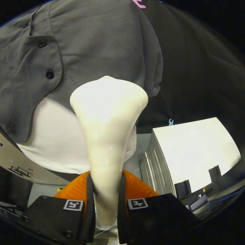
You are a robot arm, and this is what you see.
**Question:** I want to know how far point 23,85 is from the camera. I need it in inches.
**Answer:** 5.2 inches

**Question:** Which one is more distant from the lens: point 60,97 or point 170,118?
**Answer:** point 170,118

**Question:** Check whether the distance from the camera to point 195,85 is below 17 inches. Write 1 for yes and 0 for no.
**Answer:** 0

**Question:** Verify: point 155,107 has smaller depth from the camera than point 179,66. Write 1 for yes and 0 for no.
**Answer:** 0

